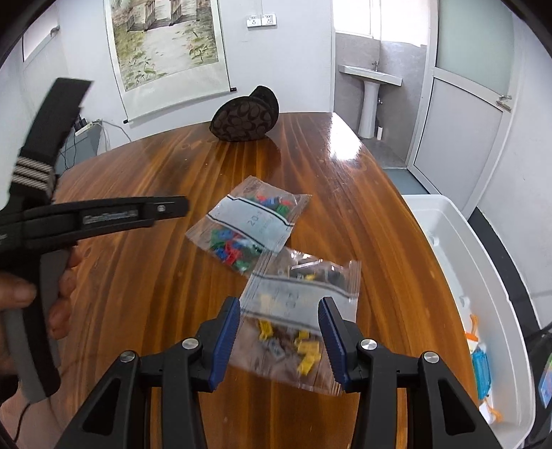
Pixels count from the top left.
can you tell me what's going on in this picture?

a gripper is held over a shiny brown wooden table with two clear packets of colorful little pieces and a dark patterned item on it, while a hand holds a black device on the left and a white tub sits on the right.

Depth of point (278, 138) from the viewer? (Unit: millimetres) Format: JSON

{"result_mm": 407}

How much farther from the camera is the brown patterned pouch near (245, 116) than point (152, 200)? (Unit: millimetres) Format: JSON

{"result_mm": 231}

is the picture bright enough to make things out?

yes, it's well lit, with some glare reflecting off the shiny surface.

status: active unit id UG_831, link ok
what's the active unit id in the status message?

the active unit id is UG_831.

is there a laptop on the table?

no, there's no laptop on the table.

